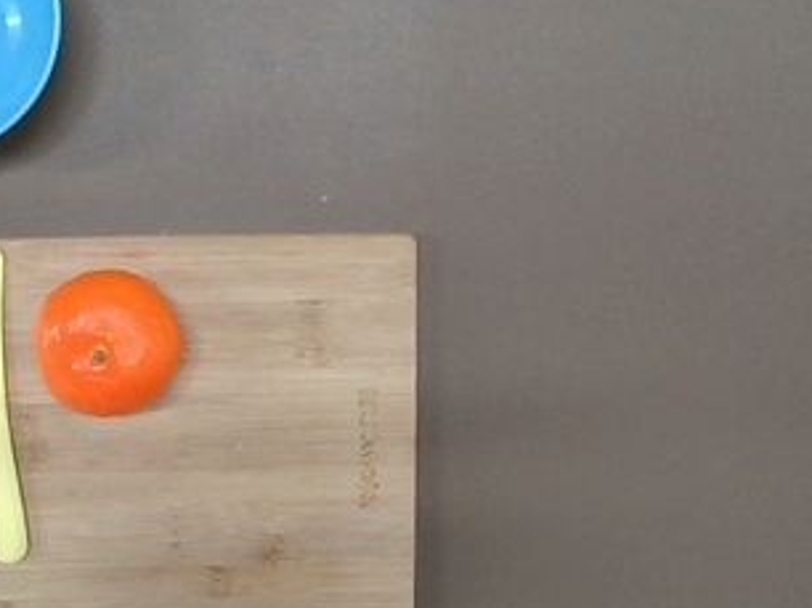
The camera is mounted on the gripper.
If the cutting board near x=237, y=519 were laid flat and centered on top of the orange near x=112, y=341, would it overhang the edges? -> yes
If the orange near x=112, y=341 and the cutting board near x=237, y=519 were each laid flat in a case, which would need the longer case, the orange near x=112, y=341 or the cutting board near x=237, y=519? -> the cutting board
